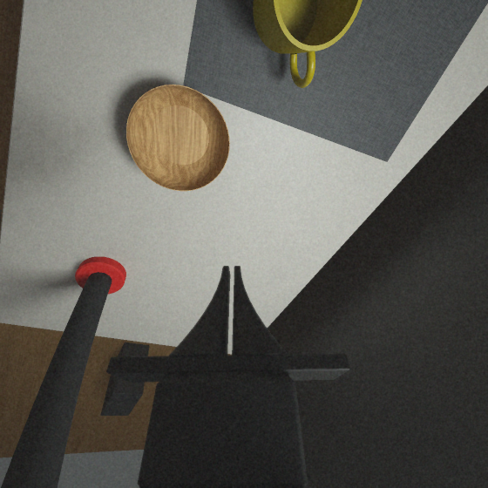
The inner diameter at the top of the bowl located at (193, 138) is 14cm.
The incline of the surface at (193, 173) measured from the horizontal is 50°.
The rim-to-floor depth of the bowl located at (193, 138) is 5cm.
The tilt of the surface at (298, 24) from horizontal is 0°.
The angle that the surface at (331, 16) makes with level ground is 88°.
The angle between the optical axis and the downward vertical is 37°.
